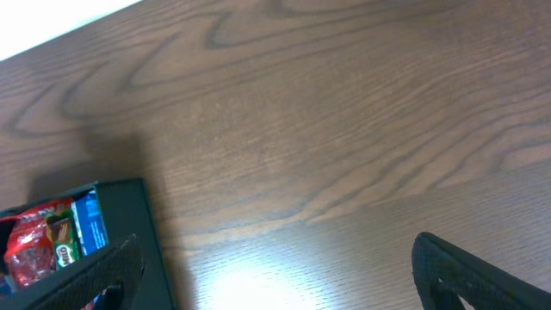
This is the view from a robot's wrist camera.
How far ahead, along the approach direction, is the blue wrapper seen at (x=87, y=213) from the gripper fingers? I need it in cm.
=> 18.1
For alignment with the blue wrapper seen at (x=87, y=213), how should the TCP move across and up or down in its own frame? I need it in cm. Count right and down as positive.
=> (-20.9, 11.9)
